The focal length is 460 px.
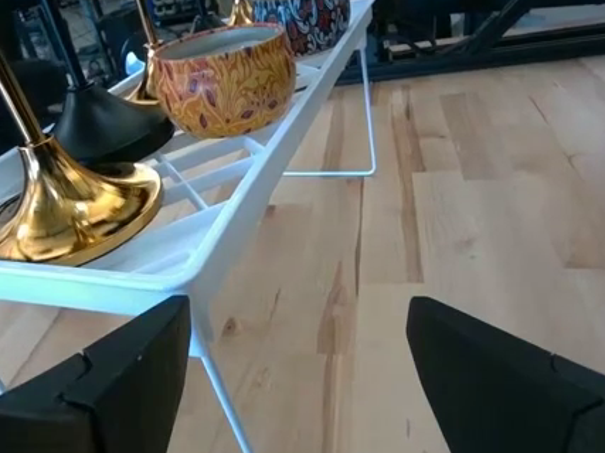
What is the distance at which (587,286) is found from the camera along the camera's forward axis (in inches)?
11.73

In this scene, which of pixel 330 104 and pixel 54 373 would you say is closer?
pixel 54 373

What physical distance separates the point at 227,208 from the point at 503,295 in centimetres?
22.8

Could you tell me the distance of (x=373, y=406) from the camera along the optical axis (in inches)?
9.63

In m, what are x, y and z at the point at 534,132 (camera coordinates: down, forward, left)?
(-0.094, 0.480, -0.229)

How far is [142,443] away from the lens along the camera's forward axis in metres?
0.073

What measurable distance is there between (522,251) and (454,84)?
1.164 ft

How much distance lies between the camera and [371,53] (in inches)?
27.23

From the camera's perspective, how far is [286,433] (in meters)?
0.237

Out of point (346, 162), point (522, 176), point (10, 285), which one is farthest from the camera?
point (346, 162)

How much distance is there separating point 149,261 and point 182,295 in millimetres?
35

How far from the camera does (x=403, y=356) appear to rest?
0.270 meters

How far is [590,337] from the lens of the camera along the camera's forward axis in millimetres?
266

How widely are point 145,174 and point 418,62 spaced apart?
58.2cm

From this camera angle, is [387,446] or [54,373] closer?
[54,373]

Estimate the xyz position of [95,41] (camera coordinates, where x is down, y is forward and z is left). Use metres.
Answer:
(-1.398, 3.339, 1.566)

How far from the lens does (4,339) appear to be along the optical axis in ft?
1.054

